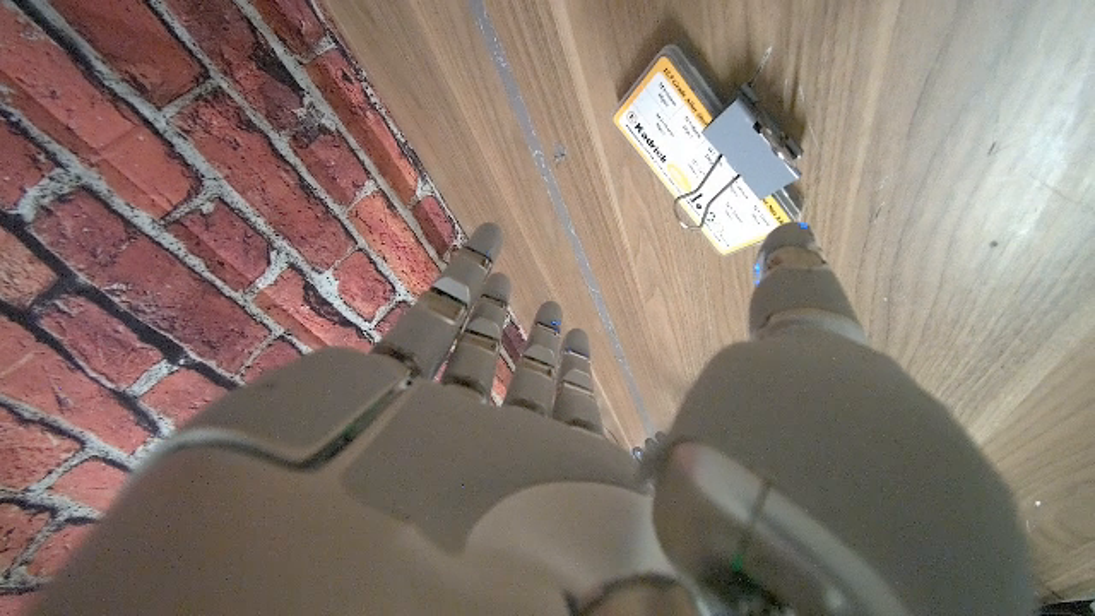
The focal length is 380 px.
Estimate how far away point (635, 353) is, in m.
0.539
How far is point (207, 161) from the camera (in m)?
0.372
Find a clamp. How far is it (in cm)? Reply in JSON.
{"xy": [751, 141], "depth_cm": 20.4}
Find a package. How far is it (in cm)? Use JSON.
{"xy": [686, 146], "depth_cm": 24.5}
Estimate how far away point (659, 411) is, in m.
0.635
